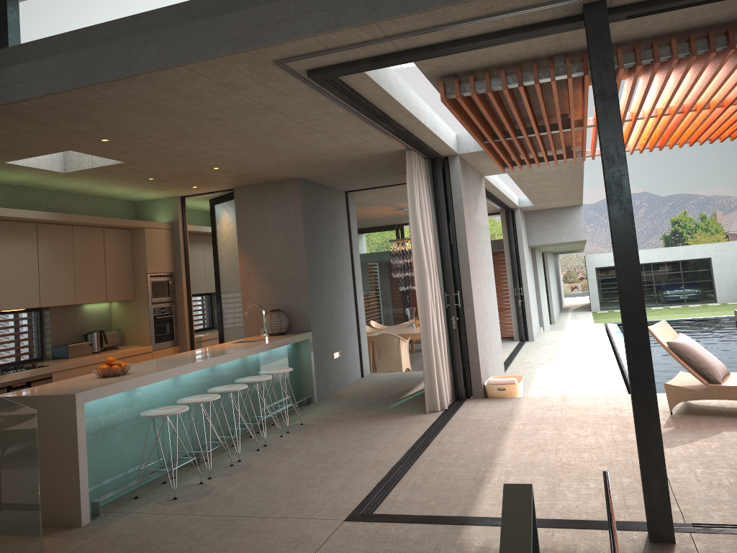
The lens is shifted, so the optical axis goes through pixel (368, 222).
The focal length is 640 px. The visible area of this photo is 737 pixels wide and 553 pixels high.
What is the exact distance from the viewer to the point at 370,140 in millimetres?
6624

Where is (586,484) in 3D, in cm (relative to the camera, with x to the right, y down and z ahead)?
(150, 179, 435)

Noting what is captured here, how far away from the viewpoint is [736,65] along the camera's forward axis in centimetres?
442

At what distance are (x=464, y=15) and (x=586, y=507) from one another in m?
3.08

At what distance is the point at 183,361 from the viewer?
5983 millimetres

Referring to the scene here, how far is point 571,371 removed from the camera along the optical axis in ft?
34.9

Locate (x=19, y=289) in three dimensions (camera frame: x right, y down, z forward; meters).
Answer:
(-3.74, 0.71, 6.81)

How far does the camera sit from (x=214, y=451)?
6121 millimetres

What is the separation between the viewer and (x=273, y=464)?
551cm

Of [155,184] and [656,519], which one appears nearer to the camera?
[656,519]

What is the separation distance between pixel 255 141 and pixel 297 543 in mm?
3721

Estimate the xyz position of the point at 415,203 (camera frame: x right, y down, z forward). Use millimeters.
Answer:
(535, -223, 7219)

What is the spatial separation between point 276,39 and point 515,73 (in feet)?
6.37

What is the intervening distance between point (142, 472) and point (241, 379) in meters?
1.62

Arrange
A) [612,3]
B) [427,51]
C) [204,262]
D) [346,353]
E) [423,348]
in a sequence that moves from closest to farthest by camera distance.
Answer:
[612,3]
[427,51]
[423,348]
[346,353]
[204,262]

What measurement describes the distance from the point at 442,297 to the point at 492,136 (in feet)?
7.41

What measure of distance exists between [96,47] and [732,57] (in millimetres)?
4368

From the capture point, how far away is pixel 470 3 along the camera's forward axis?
3.46 metres

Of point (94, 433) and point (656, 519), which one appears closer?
point (656, 519)

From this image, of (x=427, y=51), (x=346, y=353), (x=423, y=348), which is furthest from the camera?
(x=346, y=353)

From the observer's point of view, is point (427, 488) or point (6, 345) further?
point (6, 345)

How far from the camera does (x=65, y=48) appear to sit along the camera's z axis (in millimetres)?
4654

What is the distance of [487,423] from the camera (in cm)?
636
